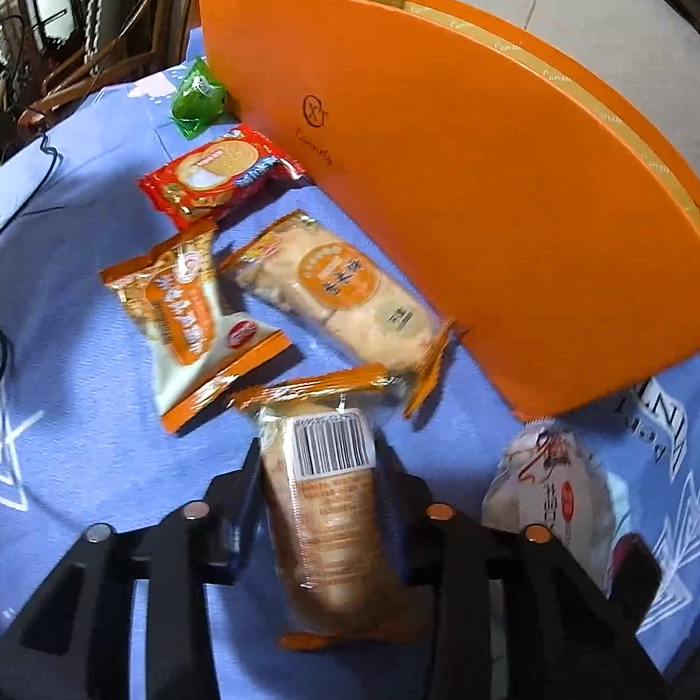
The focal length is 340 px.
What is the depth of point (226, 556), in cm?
6.9
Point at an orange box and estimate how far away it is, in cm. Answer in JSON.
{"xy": [530, 202], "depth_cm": 7.5}
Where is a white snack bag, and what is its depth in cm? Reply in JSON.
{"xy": [549, 480], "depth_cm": 8.9}
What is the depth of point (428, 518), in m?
0.076
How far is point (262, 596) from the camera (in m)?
0.107
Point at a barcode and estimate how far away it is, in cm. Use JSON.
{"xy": [334, 443], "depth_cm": 10.7}
